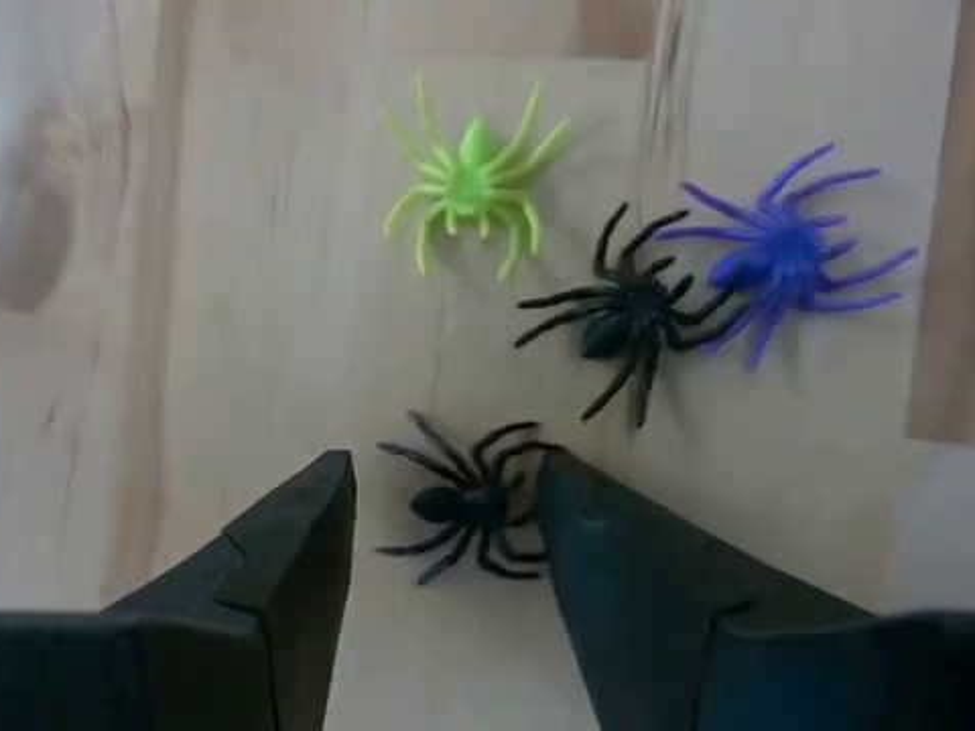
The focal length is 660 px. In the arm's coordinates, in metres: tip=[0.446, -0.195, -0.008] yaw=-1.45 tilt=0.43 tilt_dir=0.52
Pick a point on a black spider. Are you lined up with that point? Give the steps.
Black spider: at (464, 500)
Spot straight below the gripper: (457, 484)
Error right in the picture ≈ 0.001 m
Error up in the picture ≈ -0.003 m
Picture right, in the arm's axes = (cos(yaw), sin(yaw)) = (cos(-1.45), sin(-1.45)) = (0.121, -0.993)
Picture up, in the arm's axes = (-sin(yaw), cos(yaw)) = (0.993, 0.121)
Move = error right × picture right + error up × picture up = 0.001 × (0.121, -0.993) + (-0.003) × (0.993, 0.121) = (-0.003, -0.001) m
New position = tip + move = (0.446, -0.195) + (-0.003, -0.001) = (0.443, -0.196) m
Length of the move = √((-0.003)² + (-0.001)²) = 0.003 m
Lined up (within 0.02 m)? 0.003 < 0.02, so yes
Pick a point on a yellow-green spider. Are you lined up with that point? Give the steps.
Yellow-green spider: at (472, 185)
Spot straight below the gripper: (457, 484)
Error right in the picture ≈ 0.003 m
Error up in the picture ≈ 0.050 m
Picture right, in the arm's axes = (cos(yaw), sin(yaw)) = (cos(-1.45), sin(-1.45)) = (0.121, -0.993)
Picture up, in the arm's axes = (-sin(yaw), cos(yaw)) = (0.993, 0.121)
Move = error right × picture right + error up × picture up = 0.003 × (0.121, -0.993) + 0.050 × (0.993, 0.121) = (0.050, 0.003) m
New position = tip + move = (0.446, -0.195) + (0.050, 0.003) = (0.496, -0.192) m
Length of the move = √(0.050² + 0.003²) = 0.050 m
Lined up (within 0.02 m)? 0.050 ≥ 0.02, so no
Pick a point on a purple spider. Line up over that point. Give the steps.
Purple spider: at (778, 250)
Spot straight below the gripper: (457, 484)
Error right in the picture ≈ 0.051 m
Error up in the picture ≈ 0.036 m
Picture right, in the arm's axes = (cos(yaw), sin(yaw)) = (cos(-1.45), sin(-1.45)) = (0.121, -0.993)
Picture up, in the arm's axes = (-sin(yaw), cos(yaw)) = (0.993, 0.121)
Move = error right × picture right + error up × picture up = 0.051 × (0.121, -0.993) + 0.036 × (0.993, 0.121) = (0.042, -0.046) m
New position = tip + move = (0.446, -0.195) + (0.042, -0.046) = (0.488, -0.241) m
Length of the move = √(0.042² + (-0.046)²) = 0.062 m
Lined up already (within 0.02 m)? 0.062 ≥ 0.02, so no
